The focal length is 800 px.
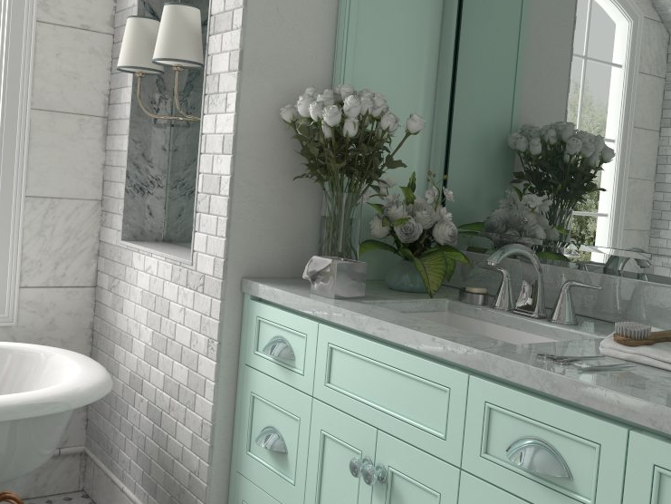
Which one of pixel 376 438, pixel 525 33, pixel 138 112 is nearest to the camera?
pixel 376 438

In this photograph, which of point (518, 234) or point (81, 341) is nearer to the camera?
point (518, 234)

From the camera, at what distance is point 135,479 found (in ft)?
10.3

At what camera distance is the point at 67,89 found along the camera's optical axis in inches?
134

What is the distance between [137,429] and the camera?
124 inches

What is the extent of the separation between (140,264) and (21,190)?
65 centimetres

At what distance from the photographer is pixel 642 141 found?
2233 mm

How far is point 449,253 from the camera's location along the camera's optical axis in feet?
8.57

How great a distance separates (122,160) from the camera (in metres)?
3.35

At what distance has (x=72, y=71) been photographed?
3.41m

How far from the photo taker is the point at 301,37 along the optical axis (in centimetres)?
264

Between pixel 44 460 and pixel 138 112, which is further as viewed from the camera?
pixel 138 112

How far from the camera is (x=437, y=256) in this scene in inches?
98.5

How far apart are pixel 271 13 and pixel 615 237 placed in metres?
1.28

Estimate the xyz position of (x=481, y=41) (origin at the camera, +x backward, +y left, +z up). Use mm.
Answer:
(-2753, -506, 730)

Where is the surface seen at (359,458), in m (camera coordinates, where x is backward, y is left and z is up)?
(-2.04, -0.06, -0.52)

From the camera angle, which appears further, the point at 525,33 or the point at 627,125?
the point at 525,33

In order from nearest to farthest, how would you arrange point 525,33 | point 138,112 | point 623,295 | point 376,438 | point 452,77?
point 376,438, point 623,295, point 525,33, point 452,77, point 138,112

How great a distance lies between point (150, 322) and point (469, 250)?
1.23 meters

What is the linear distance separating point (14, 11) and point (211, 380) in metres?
1.78

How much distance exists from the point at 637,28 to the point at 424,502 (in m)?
1.42

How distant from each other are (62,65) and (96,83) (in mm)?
158

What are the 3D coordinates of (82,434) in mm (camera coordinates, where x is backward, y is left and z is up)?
(-3634, 1132, -816)
